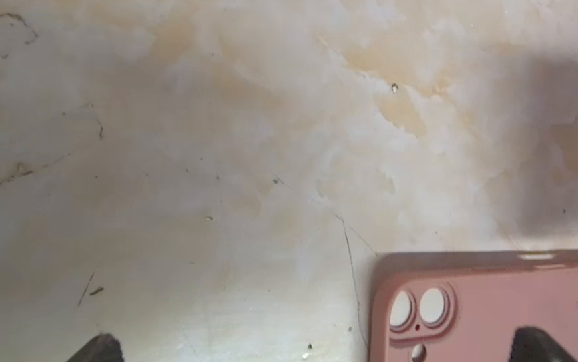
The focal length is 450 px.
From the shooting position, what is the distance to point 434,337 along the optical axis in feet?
0.653

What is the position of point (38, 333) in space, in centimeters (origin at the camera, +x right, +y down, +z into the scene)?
(-7.4, 4.1, 14.7)

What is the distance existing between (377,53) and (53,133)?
125 millimetres

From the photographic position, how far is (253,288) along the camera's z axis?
0.171 meters

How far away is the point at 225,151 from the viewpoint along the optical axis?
165mm

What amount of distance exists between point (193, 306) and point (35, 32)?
9.8 centimetres

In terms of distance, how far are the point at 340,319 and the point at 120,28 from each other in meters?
0.129

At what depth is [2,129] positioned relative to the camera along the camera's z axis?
0.462 feet

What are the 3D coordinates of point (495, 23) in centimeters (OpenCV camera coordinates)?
(10.4, -7.4, 20.9)

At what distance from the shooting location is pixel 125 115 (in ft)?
0.502

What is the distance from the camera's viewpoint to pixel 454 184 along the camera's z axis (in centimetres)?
20.2

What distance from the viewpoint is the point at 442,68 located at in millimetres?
199

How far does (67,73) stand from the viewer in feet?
0.479

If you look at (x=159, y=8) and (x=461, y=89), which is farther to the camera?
(x=461, y=89)

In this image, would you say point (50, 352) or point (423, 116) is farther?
point (423, 116)

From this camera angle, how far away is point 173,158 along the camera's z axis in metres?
0.159

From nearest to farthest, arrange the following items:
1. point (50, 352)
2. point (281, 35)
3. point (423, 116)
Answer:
point (50, 352), point (281, 35), point (423, 116)

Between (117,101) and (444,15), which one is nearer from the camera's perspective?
(117,101)

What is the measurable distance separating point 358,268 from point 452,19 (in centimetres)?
11.5

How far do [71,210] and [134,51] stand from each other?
0.052 meters

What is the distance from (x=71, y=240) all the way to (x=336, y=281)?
0.095 meters

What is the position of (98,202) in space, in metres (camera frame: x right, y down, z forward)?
(-0.061, 0.005, 0.151)

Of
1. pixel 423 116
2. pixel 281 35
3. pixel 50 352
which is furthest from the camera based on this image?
pixel 423 116
